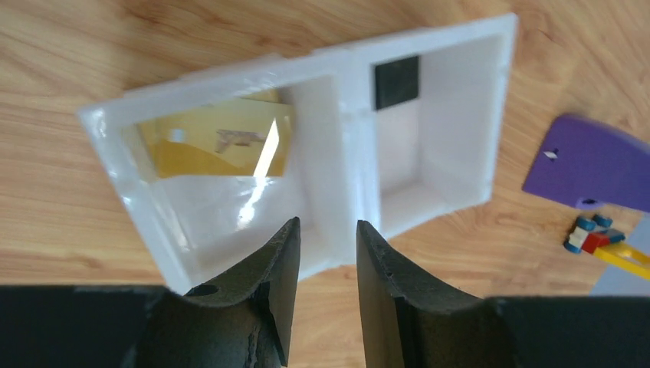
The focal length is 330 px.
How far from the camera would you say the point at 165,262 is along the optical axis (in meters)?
0.16

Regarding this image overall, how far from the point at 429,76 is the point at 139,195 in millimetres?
229

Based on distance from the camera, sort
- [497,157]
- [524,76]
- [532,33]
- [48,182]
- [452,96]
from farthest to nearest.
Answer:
1. [497,157]
2. [524,76]
3. [532,33]
4. [452,96]
5. [48,182]

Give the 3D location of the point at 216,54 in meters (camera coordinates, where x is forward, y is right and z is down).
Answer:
(0.207, -0.072, -0.084)

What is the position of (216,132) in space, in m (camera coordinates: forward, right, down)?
(0.215, -0.075, -0.036)

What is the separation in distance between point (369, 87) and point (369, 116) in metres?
0.01

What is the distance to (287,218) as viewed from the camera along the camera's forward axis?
0.28 m

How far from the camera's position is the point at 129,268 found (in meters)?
0.24

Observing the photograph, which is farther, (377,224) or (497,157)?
(497,157)

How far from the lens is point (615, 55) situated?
41.6cm

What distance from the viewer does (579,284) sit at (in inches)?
28.75

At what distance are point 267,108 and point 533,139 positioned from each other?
0.35 meters

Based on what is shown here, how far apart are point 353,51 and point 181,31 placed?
4.19 inches

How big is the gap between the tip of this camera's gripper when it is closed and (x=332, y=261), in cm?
12.4

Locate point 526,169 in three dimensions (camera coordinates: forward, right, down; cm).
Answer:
(43.2, 25.7, -2.3)

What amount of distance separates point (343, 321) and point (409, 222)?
16.2 centimetres

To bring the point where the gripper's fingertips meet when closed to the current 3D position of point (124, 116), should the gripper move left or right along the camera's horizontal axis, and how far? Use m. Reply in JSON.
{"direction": "left", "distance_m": 0.081}

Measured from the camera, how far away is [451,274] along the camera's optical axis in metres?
0.45

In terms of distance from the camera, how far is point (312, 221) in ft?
0.94

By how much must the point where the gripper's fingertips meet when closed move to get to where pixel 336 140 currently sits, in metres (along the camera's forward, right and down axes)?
(0.040, 0.004, -0.044)

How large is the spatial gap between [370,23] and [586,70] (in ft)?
1.06

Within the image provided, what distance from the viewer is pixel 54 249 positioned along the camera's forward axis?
0.690 ft

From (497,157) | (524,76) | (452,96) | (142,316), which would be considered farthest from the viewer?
(497,157)

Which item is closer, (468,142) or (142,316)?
(142,316)

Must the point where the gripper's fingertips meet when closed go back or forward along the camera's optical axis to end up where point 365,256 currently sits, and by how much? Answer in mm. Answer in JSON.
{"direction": "back", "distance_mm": 39}

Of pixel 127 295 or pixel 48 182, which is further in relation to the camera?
pixel 48 182

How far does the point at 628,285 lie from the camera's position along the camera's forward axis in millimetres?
763
